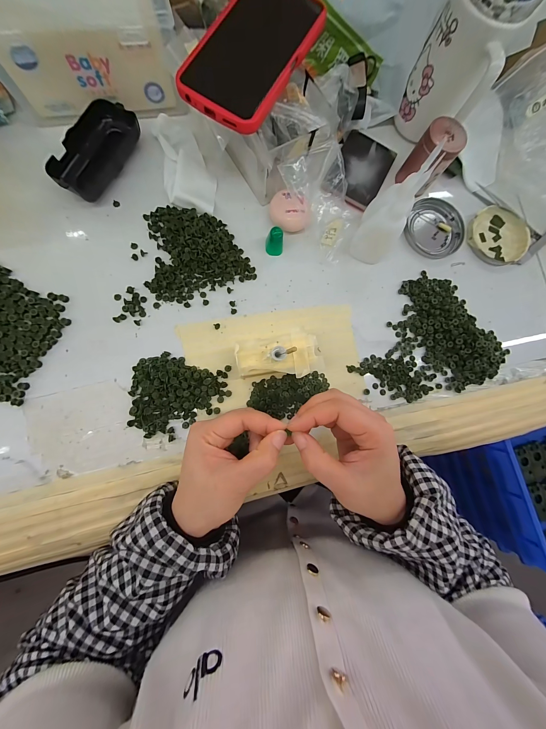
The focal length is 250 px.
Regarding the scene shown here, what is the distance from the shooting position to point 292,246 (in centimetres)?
30.1

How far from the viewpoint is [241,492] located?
0.191 m

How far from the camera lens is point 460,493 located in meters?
0.866

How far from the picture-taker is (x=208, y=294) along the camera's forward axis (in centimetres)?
28.5

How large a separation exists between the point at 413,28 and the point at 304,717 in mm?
615

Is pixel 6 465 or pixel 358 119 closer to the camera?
pixel 6 465

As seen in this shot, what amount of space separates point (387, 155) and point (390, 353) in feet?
0.869

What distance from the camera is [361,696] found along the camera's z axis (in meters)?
0.148

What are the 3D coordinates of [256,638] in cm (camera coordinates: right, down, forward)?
(-1.1, 19.1, 17.4)

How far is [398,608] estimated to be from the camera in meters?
0.195

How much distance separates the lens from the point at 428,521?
20.8cm

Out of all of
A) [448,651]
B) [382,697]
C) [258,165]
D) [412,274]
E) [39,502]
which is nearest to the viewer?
[382,697]

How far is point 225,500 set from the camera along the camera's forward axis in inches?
7.57

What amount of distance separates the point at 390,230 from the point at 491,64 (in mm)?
179

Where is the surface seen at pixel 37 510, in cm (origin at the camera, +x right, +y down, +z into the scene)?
(-22.2, 13.8, 23.6)

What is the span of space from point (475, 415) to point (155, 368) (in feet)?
1.215

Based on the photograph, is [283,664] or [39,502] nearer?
[283,664]

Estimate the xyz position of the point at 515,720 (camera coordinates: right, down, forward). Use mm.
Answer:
(141, 206, 145)

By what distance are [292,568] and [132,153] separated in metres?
0.469

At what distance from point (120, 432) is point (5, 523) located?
12.1 cm

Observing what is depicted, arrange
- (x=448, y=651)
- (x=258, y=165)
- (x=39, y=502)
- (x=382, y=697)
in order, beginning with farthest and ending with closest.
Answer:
(x=258, y=165)
(x=39, y=502)
(x=448, y=651)
(x=382, y=697)

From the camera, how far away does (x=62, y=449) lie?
249 millimetres
